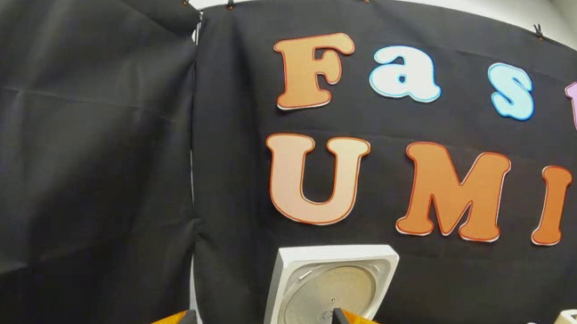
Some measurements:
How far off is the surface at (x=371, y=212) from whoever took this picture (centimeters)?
83.5 cm

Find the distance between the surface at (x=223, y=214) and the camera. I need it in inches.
38.3 in

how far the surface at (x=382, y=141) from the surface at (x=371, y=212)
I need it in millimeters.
251 mm

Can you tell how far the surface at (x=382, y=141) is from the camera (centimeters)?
85.5 cm

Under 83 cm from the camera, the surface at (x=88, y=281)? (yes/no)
yes

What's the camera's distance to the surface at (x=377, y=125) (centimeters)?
86.6 cm

